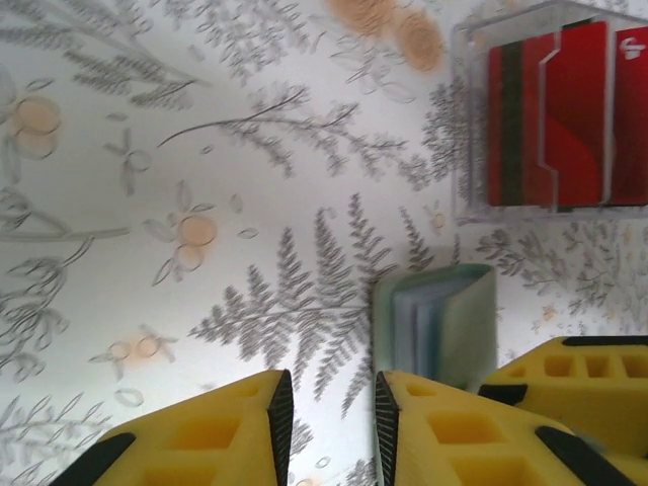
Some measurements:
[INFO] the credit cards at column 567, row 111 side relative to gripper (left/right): Right.
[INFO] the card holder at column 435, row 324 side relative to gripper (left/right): Right.
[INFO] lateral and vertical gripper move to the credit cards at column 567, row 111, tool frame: Right: 0.117 m / up: 0.046 m.
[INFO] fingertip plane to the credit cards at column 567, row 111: 0.134 m.
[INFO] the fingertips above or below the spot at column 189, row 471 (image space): Above.
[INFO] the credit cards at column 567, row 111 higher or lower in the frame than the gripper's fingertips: Higher.
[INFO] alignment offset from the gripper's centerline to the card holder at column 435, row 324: Right: 0.043 m / down: 0.030 m.
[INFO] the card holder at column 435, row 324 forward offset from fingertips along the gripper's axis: 0.064 m.
